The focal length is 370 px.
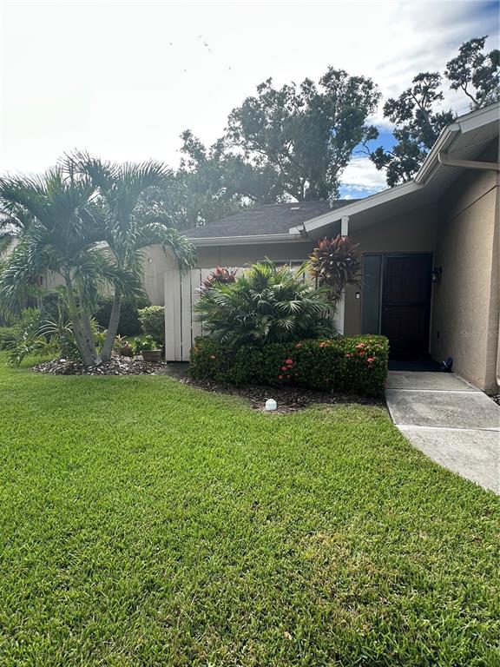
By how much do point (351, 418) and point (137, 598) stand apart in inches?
118

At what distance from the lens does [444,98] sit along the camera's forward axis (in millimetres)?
21359

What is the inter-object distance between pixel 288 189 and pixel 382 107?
7396 millimetres

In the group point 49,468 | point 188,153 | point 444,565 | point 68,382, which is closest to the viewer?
point 444,565

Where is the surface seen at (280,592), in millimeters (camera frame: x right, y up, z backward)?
(150, -1259, -1810)

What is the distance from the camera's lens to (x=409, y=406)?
468 cm

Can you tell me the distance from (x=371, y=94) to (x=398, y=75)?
6274 mm

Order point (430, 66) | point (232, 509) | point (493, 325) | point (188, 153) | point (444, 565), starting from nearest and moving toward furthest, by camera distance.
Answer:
point (444, 565)
point (232, 509)
point (493, 325)
point (430, 66)
point (188, 153)

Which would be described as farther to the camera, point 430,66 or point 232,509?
point 430,66

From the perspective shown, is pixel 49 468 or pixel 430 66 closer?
pixel 49 468

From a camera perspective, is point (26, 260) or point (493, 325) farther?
point (26, 260)

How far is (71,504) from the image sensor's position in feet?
8.30

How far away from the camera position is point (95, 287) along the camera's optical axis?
21.6 feet

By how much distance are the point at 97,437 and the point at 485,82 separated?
2577 centimetres

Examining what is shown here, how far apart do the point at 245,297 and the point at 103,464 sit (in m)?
3.46

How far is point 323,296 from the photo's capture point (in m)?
6.22

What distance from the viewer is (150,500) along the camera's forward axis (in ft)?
8.46

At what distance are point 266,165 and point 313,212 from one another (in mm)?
16397

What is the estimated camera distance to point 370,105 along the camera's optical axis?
23.6 metres

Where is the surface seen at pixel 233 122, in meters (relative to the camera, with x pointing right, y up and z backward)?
(-1.17, 14.56, -25.66)

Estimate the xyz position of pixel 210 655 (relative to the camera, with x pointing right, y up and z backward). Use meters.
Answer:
(-0.16, -1.32, -1.53)

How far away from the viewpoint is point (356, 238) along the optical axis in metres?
8.52

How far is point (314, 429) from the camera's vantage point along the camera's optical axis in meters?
3.89
